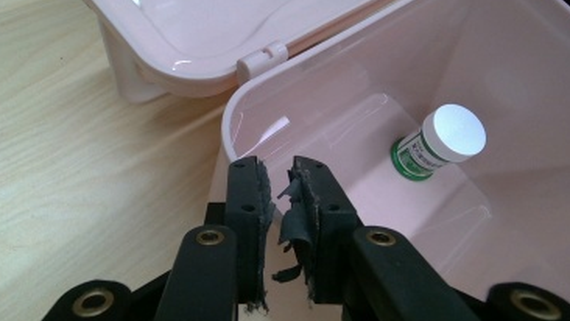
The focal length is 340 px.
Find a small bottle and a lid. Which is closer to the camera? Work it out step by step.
Small bottle: pixel (447, 141), depth ~ 22.8 cm
Lid: pixel (190, 25), depth ~ 17.0 cm
Comparison: 17.0 < 22.8
Answer: lid
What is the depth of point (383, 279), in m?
0.06
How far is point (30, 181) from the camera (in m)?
0.22
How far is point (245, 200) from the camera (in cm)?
8.4
